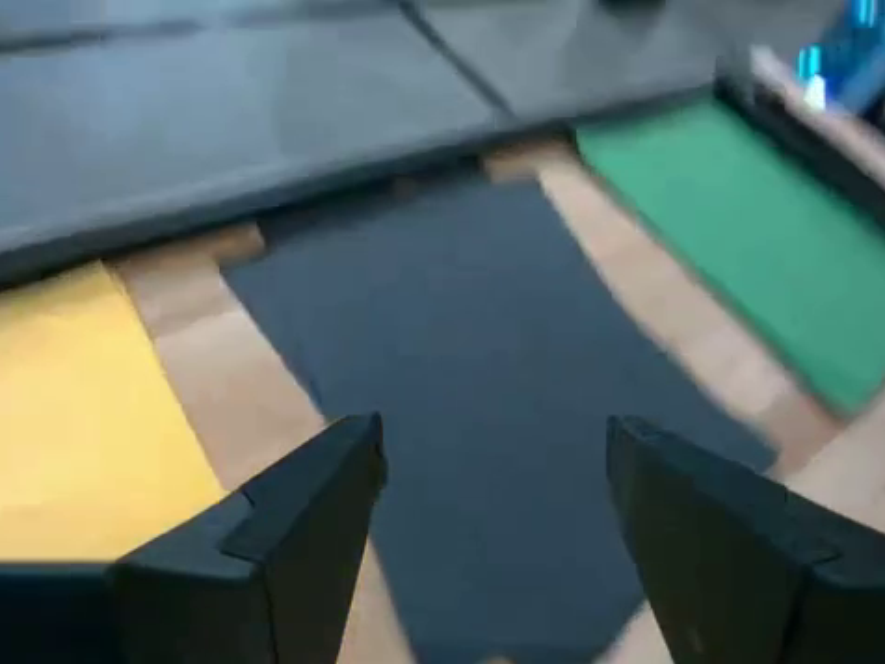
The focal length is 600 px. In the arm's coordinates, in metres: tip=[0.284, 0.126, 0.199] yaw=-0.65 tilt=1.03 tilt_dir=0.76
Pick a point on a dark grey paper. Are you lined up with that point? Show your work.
Dark grey paper: pixel (473, 352)
Where the gripper would land if lowered vertically: (331, 660)
Error right in the image ≈ 0.070 m
Error up in the image ≈ 0.179 m
Image right, in the arm's axes = (cos(yaw), sin(yaw)) = (cos(-0.65), sin(-0.65)) = (0.796, -0.605)
Image up, in the arm's axes = (-sin(yaw), cos(yaw)) = (0.605, 0.796)
Move = error right × image right + error up × image up = 0.070 × (0.796, -0.605) + 0.179 × (0.605, 0.796) = (0.164, 0.100) m
Goal = tip + move = (0.284, 0.126) + (0.164, 0.100) = (0.448, 0.226) m
Distance to move = √(0.164² + 0.100²) = 0.192 m
Lined up (within 0.02 m)? 0.192 ≥ 0.02, so no
